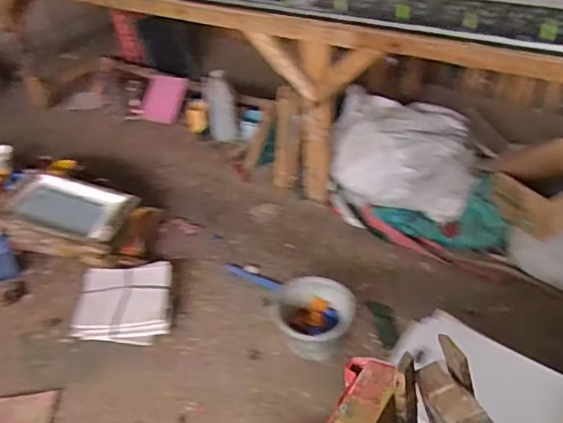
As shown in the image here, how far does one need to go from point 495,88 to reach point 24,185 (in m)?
2.247

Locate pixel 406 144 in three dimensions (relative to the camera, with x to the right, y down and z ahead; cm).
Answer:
(47.6, -25.3, 201.1)

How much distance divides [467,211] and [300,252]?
0.634 m

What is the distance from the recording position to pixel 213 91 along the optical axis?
2.609m

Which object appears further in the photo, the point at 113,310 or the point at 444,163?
the point at 444,163

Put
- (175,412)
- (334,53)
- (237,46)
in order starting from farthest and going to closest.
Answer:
(237,46)
(334,53)
(175,412)

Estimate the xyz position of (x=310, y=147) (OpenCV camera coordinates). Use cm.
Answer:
(11.3, -25.1, 208.8)

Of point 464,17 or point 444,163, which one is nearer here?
point 464,17

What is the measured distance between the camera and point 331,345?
1.602 m

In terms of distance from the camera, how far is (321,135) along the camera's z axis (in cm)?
202.3

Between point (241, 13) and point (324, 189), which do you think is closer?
point (241, 13)

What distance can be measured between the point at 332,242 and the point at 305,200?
0.261 meters

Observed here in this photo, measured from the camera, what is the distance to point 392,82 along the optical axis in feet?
7.963

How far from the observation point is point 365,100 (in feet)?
7.092

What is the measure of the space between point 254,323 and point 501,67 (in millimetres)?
1102

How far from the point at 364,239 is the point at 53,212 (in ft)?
3.825

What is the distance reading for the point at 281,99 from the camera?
204.1cm

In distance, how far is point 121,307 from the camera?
170.4 cm

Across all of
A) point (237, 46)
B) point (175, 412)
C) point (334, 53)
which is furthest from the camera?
point (237, 46)

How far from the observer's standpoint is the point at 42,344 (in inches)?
64.92

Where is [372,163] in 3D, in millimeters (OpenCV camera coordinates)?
(356, -187, 2070)

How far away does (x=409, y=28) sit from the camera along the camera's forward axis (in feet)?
5.443

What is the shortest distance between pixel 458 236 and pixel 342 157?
1.808 feet
